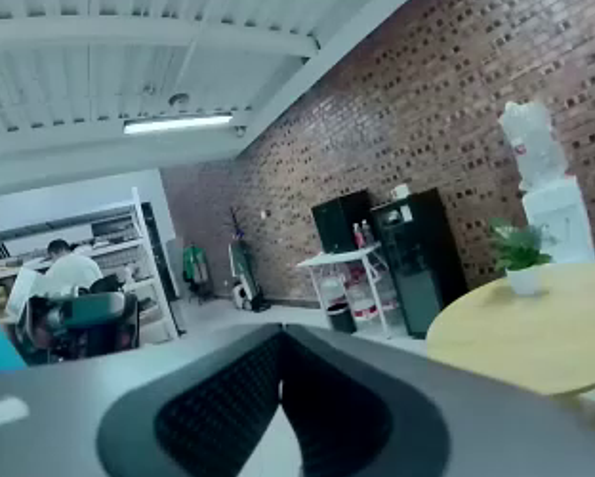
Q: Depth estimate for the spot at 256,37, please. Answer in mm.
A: 2266
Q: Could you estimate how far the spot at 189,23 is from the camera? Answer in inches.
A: 75.3
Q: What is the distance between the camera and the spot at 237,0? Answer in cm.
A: 189.4
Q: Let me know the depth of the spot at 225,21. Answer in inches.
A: 83.2
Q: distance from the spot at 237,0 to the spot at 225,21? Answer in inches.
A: 10.5
